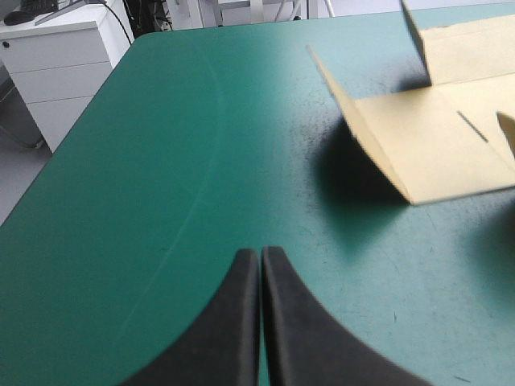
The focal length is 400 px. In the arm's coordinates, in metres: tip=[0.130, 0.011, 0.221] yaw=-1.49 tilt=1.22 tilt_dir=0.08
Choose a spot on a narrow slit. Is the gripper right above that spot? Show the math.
Narrow slit: pixel (460, 112)
Where the gripper would land: below the image
Gap right in the image ≈ 0.234 m
Gap up in the image ≈ 0.314 m
Image right, in the arm's axes = (cos(yaw), sin(yaw)) = (cos(-1.49), sin(-1.49)) = (0.081, -0.997)
Image up, in the arm's axes = (-sin(yaw), cos(yaw)) = (0.997, 0.081)
Move = gap right × image right + gap up × image up = 0.234 × (0.081, -0.997) + 0.314 × (0.997, 0.081) = (0.332, -0.208) m
Goal = tip + move = (0.130, 0.011) + (0.332, -0.208) = (0.462, -0.197) m
Length of the move = √(0.332² + (-0.208)²) = 0.392 m
Lined up (within 0.02 m)? 0.392 ≥ 0.02, so no
